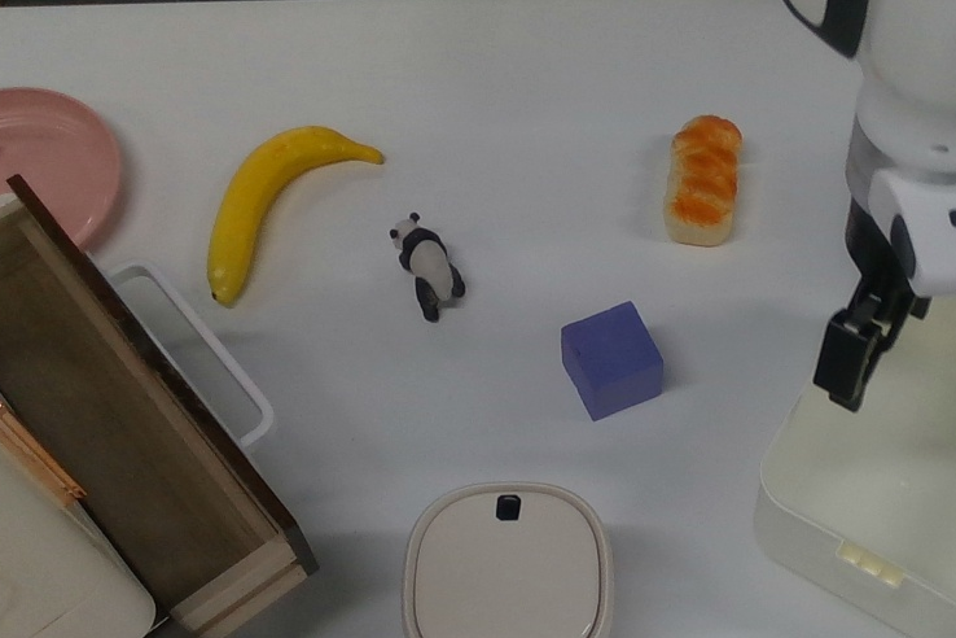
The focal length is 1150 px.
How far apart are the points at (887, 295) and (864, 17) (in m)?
0.172
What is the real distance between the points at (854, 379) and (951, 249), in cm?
13.3
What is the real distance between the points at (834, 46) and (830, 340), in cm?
17.3
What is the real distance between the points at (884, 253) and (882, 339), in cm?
7.4
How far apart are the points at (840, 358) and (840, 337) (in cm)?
1.6
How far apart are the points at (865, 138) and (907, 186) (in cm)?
3.3
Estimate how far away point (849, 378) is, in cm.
69.3
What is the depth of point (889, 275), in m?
0.659
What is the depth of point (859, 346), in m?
0.671
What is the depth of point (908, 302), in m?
0.693
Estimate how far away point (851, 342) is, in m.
0.673
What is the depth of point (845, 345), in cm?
67.7
